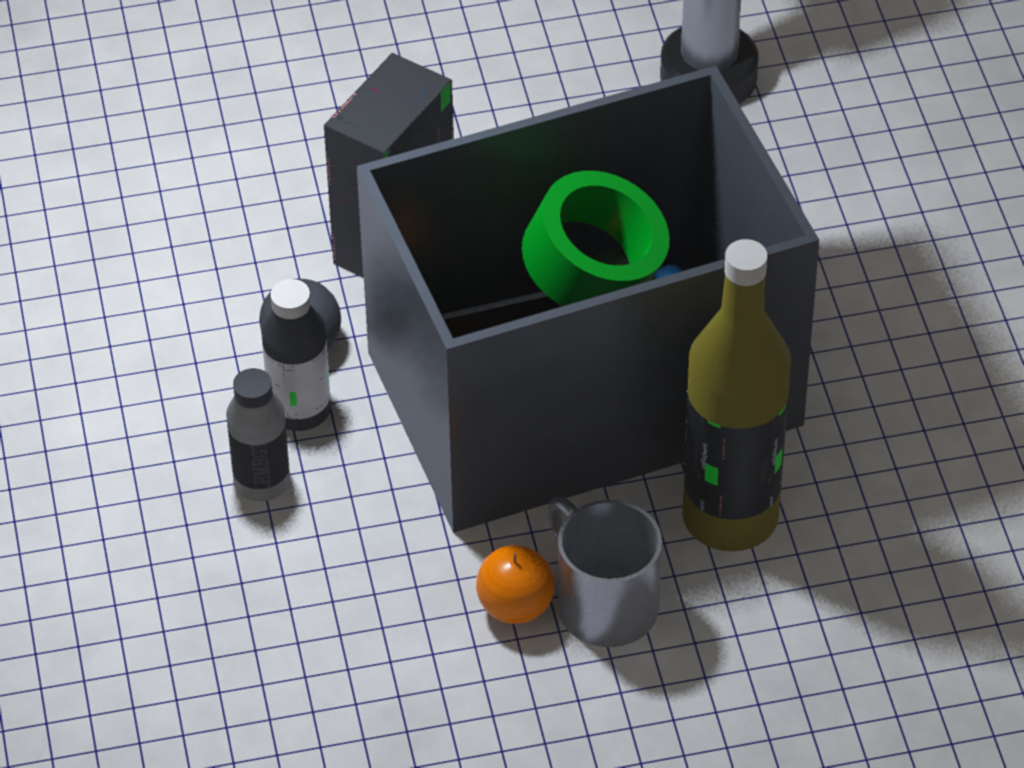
Question: How far into the scene is the bottle at (257,437), counting from the camera?
[A] 5.20 metres
[B] 2.76 metres
Answer: [B]

Question: How far into the scene is the mug at (607,570), counting from the camera?
[A] 9.72 metres
[B] 2.77 metres
[C] 5.18 metres
Answer: [B]

Question: How far into the scene is the spot at (855,156), counting from the camera?
[A] 1.88 metres
[B] 8.08 metres
[C] 4.97 metres
[D] 3.06 metres
Answer: [D]

Question: How far into the scene is the spot at (48,610), counting from the camera?
[A] 2.75 metres
[B] 8.35 metres
[C] 4.79 metres
Answer: [A]

Question: How far into the scene is the spot at (861,166), counting from the camera?
[A] 1.03 metres
[B] 3.05 metres
[C] 1.77 metres
Answer: [B]

Question: How far into the scene is the spot at (764,327), counting from the camera?
[A] 1.22 metres
[B] 2.62 metres
Answer: [B]

